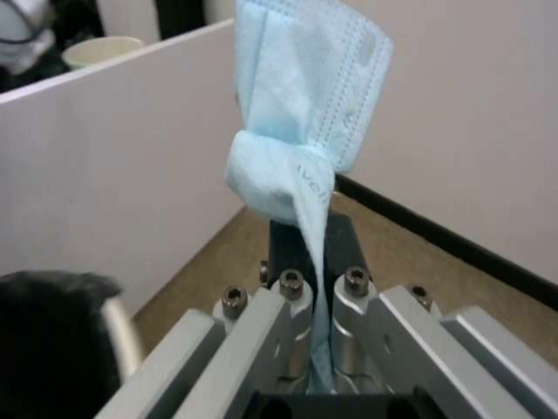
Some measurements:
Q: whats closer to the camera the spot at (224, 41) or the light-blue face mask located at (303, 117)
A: the light-blue face mask located at (303, 117)
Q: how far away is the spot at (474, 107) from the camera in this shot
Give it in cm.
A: ~63.7 cm
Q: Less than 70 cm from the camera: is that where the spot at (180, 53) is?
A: yep
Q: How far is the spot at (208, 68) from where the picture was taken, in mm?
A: ~613 mm
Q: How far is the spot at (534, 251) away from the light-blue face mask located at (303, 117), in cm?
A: ~83.4 cm
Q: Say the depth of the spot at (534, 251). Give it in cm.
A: ~67.9 cm
